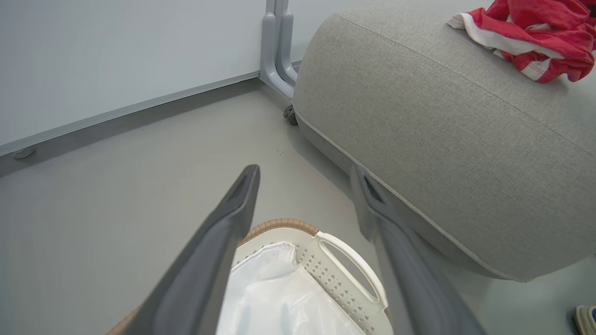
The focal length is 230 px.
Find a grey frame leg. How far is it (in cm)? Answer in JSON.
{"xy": [268, 52], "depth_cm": 65.2}
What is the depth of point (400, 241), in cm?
7.0
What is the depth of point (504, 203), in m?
0.300
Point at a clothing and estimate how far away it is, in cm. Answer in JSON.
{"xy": [535, 27], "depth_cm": 26.7}
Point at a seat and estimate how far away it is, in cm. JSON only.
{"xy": [443, 116], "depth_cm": 31.5}
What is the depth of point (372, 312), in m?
0.275
